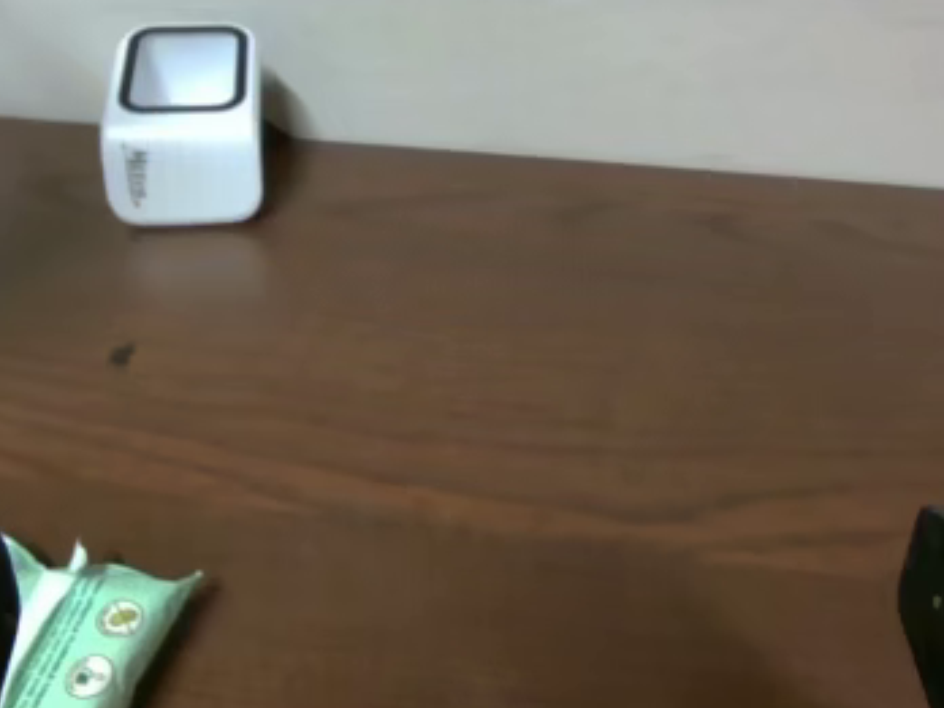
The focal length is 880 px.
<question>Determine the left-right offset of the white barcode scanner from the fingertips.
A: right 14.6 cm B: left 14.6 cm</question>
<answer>B</answer>
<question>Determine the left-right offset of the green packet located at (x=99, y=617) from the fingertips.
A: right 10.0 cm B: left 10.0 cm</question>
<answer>B</answer>
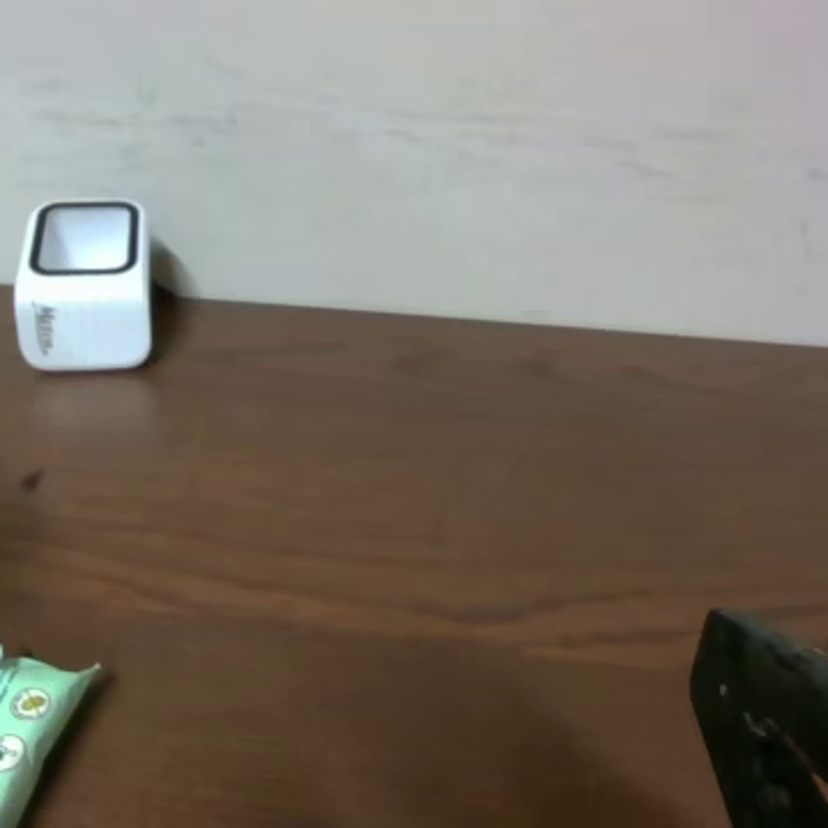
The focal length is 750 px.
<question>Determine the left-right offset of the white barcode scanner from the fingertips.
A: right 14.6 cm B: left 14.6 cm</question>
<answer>B</answer>
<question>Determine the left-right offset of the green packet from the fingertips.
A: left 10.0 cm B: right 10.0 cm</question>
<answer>A</answer>
